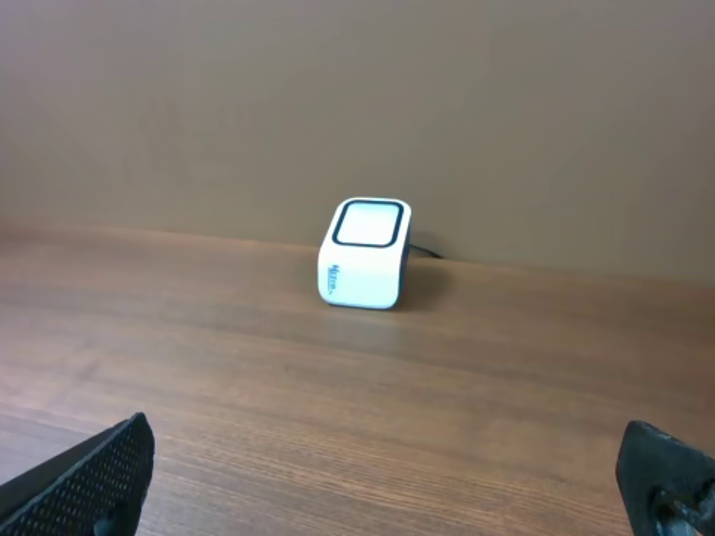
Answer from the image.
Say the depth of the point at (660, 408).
I'd estimate 36.5 cm.
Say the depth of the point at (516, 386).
I'd estimate 40.0 cm.
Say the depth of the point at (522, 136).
I'd estimate 54.6 cm.
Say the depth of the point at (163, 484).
I'd estimate 32.5 cm.
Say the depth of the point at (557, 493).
I'd estimate 30.1 cm.
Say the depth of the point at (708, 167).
I'd estimate 49.6 cm.
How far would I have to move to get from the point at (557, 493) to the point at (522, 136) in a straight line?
Best guess: 38.9 cm.
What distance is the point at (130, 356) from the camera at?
Somewhere near 46.3 cm.
